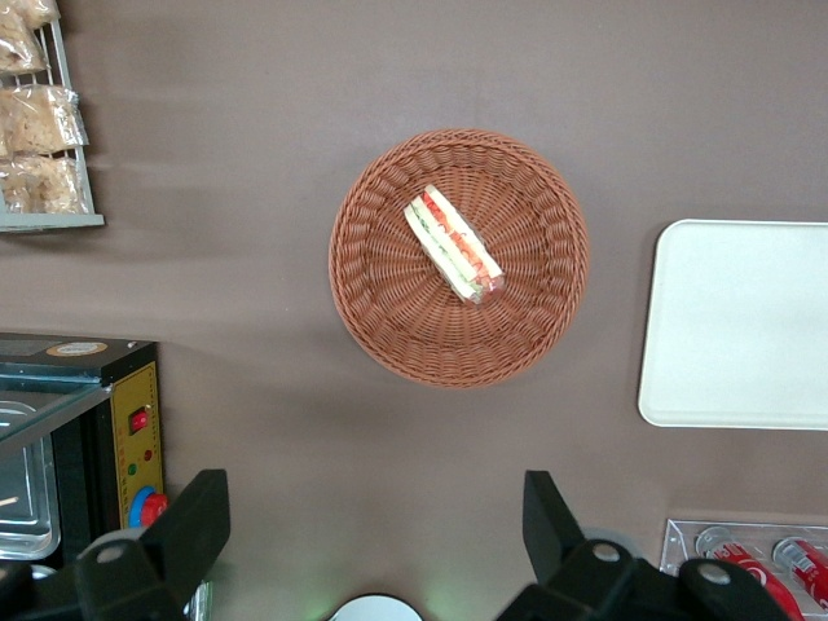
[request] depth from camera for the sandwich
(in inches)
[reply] 20.6 inches
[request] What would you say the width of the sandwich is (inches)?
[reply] 2.0 inches
